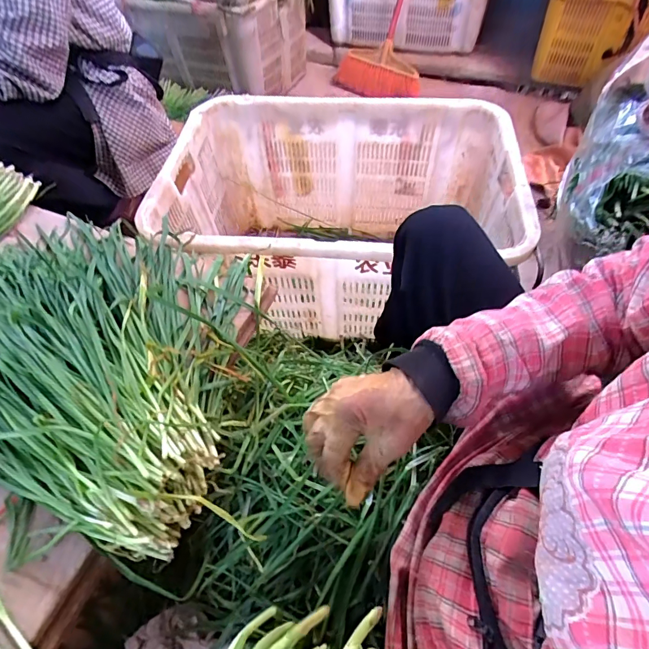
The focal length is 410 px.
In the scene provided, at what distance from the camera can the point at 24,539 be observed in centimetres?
37.7

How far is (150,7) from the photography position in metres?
1.29

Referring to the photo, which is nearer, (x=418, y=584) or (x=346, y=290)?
(x=418, y=584)

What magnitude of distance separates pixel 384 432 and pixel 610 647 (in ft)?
0.53

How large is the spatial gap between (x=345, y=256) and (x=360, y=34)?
141.2cm

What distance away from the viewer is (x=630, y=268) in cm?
33.0

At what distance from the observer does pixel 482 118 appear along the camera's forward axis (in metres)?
0.82

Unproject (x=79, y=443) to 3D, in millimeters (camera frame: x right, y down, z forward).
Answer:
(-215, 104, 356)

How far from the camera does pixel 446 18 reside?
1614 mm

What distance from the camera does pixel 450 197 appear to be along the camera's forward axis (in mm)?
1048

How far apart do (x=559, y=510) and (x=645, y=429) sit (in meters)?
0.06

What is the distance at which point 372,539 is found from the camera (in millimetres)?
500

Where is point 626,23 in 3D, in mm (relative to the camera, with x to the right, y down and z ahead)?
(914, -912, 1228)

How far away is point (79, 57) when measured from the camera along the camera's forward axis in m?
0.80

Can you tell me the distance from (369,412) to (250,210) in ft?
3.02

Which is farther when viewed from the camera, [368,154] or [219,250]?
[368,154]

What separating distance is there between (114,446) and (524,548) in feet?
1.07

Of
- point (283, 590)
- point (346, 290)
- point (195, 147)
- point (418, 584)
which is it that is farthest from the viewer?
point (195, 147)

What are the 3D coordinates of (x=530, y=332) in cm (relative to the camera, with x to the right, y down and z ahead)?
(16.9, 0.7, 33.3)

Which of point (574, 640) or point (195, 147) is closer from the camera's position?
point (574, 640)

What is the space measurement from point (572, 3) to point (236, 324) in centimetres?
149.8

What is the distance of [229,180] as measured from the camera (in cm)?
100.8

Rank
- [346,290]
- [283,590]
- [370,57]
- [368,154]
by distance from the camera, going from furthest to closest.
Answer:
[370,57], [368,154], [346,290], [283,590]
